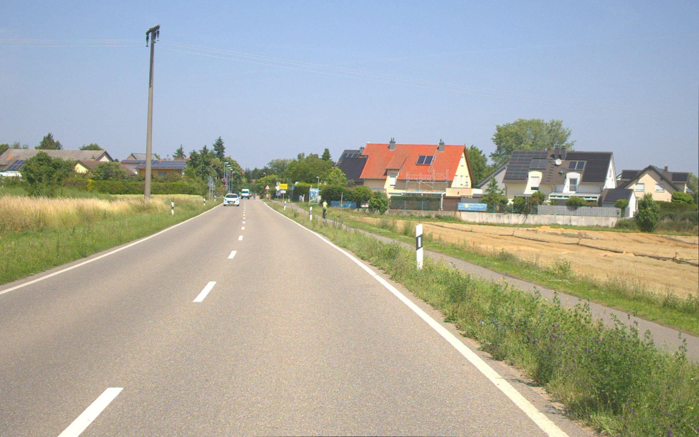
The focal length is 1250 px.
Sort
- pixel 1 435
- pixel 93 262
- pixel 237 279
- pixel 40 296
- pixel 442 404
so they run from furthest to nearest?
pixel 93 262
pixel 237 279
pixel 40 296
pixel 442 404
pixel 1 435

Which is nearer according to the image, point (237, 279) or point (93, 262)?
point (237, 279)

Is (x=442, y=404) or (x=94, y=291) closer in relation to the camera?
(x=442, y=404)

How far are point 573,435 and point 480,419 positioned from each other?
756 millimetres

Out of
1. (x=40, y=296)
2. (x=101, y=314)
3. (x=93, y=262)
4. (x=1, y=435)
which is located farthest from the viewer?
(x=93, y=262)

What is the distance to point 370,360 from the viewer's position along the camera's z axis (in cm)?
1162

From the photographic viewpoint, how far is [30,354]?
1167 cm

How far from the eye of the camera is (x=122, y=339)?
12999 mm

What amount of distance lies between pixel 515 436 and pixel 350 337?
5556 mm

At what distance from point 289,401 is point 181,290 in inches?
408

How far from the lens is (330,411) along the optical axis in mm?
8838

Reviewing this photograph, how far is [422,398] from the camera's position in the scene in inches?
374

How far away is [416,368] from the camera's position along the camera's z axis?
11143 millimetres

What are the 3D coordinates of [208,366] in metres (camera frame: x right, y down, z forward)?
(-1.23, 1.35, 11.10)

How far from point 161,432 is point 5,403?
156cm

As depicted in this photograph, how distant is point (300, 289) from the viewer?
2001 centimetres

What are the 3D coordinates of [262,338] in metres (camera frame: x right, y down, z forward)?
(-0.91, 1.32, 13.32)

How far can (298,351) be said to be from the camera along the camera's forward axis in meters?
12.2

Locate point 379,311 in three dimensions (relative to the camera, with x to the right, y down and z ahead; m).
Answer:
(0.44, 1.29, 16.72)

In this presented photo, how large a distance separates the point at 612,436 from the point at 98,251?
22.1m

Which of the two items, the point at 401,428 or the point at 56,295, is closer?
the point at 401,428

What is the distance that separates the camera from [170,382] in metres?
10.1

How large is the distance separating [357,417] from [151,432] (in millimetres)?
1464
